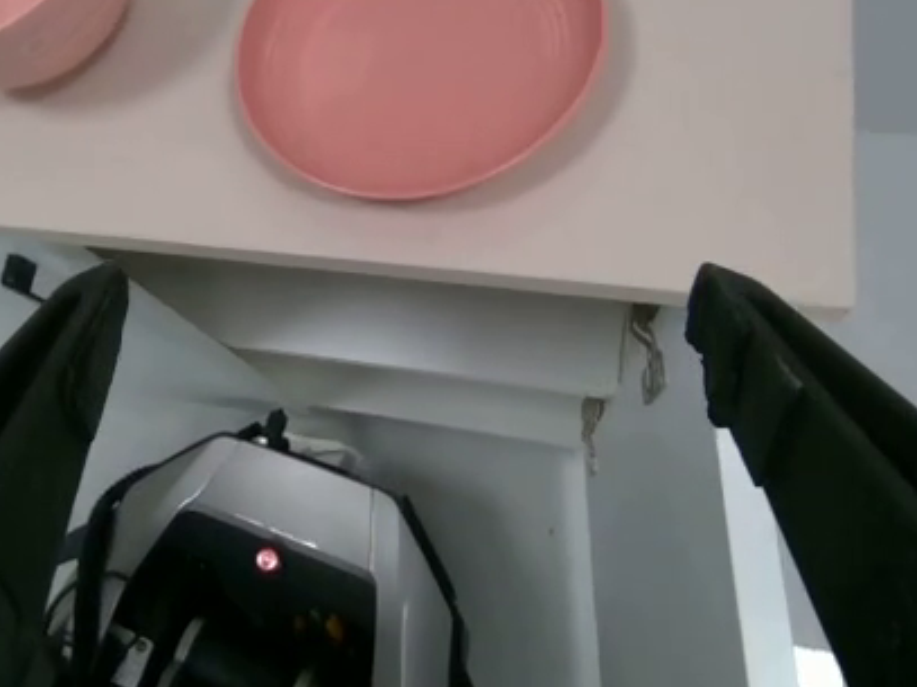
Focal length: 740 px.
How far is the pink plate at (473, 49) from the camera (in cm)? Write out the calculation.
True size: about 17.0 cm
Edges: (239, 49), (604, 49)
Apparent size = 604 - 239 = 365 px
Distance from the camera = focal length * true size / apparent size = 740 * 17.0 / 365 = 34.5 cm
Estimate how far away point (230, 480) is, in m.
0.892
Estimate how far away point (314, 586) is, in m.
0.845
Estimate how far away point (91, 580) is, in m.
0.880
